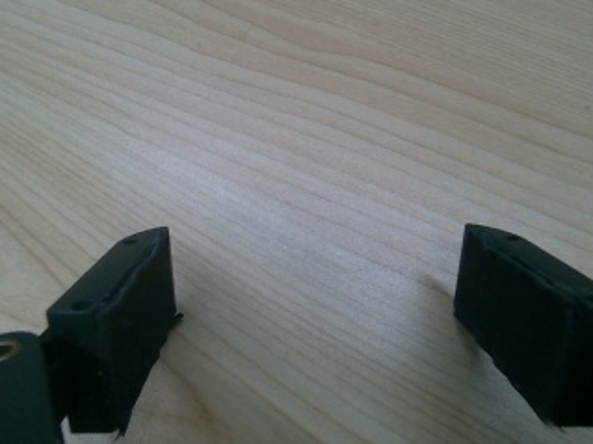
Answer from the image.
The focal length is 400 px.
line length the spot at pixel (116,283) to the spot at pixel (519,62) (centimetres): 16.2
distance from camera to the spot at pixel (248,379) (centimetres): 9.6
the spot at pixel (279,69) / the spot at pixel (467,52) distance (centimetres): 7.3
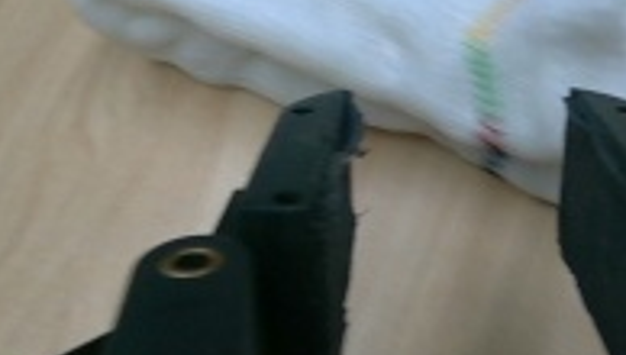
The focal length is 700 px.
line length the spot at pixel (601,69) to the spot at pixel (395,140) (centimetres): 4.8
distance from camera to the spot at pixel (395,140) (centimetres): 15.7
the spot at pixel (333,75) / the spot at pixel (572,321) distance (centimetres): 6.8
